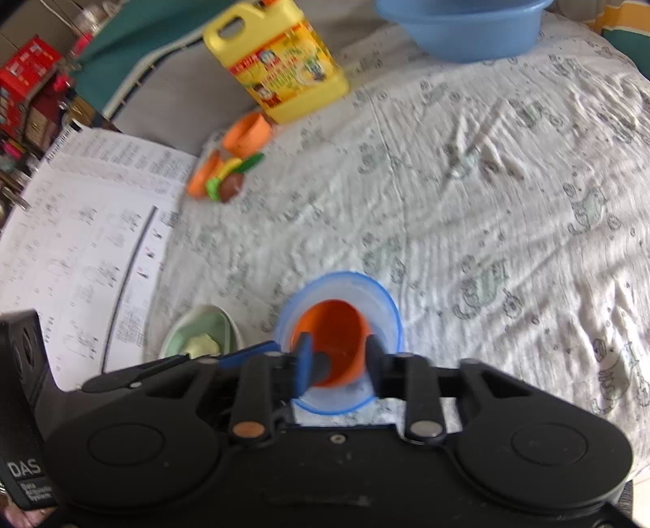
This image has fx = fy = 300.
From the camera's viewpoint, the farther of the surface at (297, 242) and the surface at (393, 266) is the surface at (297, 242).
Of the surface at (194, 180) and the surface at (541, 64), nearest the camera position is the surface at (541, 64).
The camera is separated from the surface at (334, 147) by 0.37m.
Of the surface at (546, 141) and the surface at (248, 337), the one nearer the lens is the surface at (546, 141).
